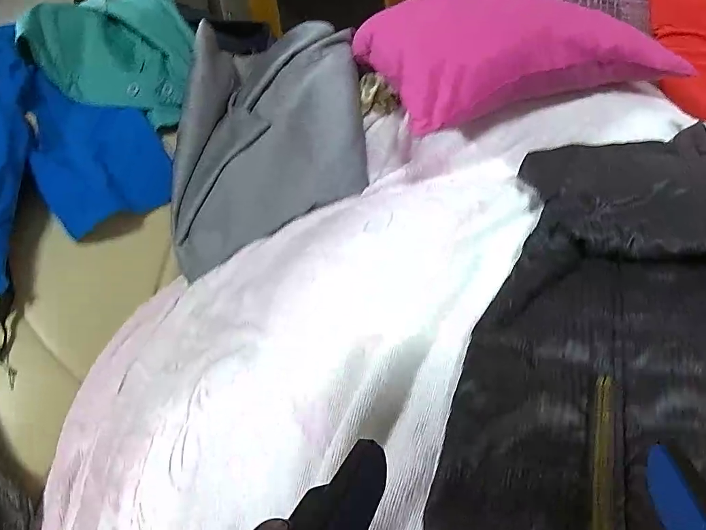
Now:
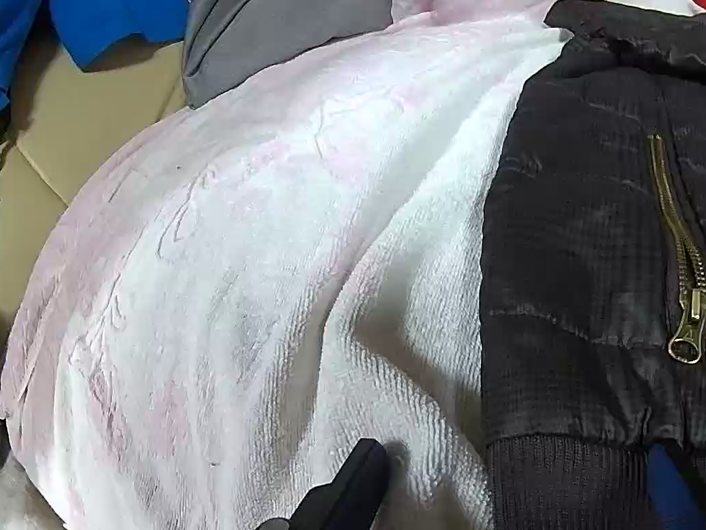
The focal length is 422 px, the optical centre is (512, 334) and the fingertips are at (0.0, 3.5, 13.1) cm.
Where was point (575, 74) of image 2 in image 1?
[529, 299]
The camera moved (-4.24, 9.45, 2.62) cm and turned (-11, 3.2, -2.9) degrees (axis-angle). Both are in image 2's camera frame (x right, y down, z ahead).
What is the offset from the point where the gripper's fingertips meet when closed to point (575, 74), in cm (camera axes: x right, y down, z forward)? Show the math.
In image 1: (529, 299)
Lens distortion: too large to triangulate
Depth: about 23.3 cm
Right of the camera: about 4.0 cm
Down from the camera: about -16.8 cm
Offset = (right, down, depth) - fingertips = (4.0, -16.8, 23.3) - (0.0, 3.5, 13.1) = (4.0, -20.3, 10.2) cm
Between the fingers? no
